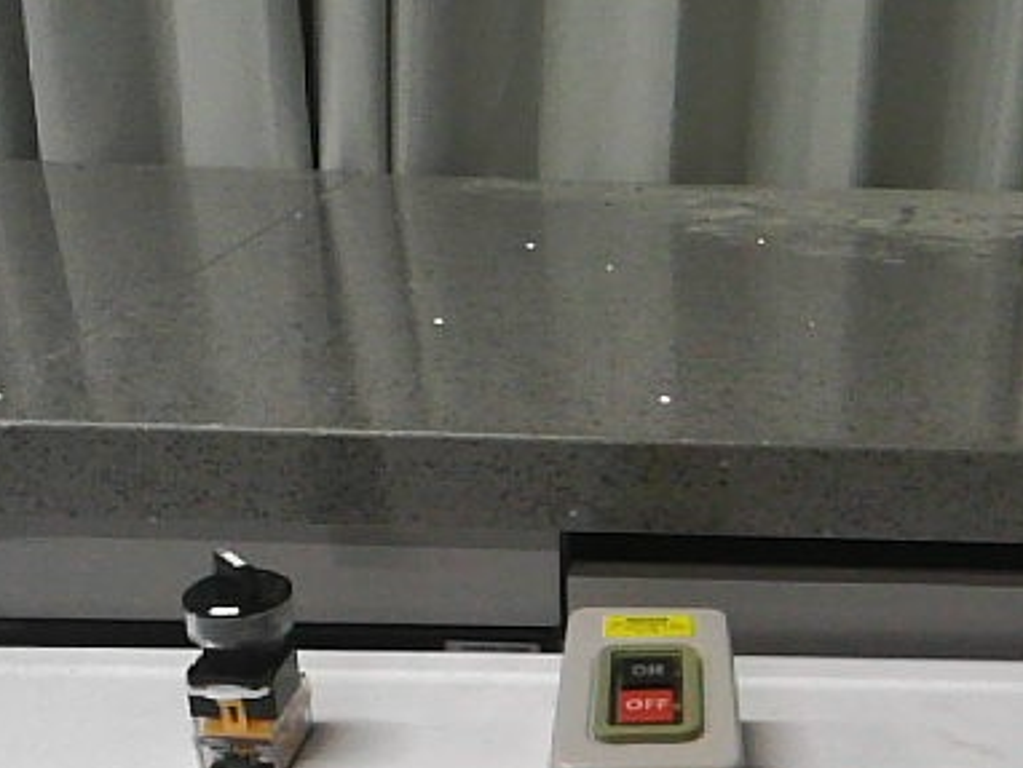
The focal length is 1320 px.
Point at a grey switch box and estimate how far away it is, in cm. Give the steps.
Location: (644, 723)
Endpoints: (553, 753), (740, 753)
Apparent size = 740 − 553 = 187 px
Physical size ≈ 5.5 cm
Distance from the camera = focal length × physical size / apparent size = 1320 × 5.5 / 187 = 38.8 cm
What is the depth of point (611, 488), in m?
0.505
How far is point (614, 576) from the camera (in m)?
0.534
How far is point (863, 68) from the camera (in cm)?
108.2
